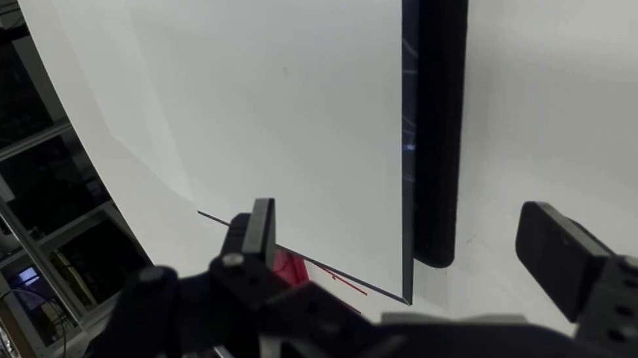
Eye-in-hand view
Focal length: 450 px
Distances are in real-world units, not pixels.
What's the length of the vector from the point at x=41, y=257 to the point at x=548, y=100?
roughly 193.8 cm
What's farther from the viewpoint: the point at x=349, y=12 or the point at x=290, y=241?
I'd go with the point at x=290, y=241.
Next, the distance between the point at x=367, y=72 and the black bar at x=441, y=94.
Straight line: 4.0 cm.
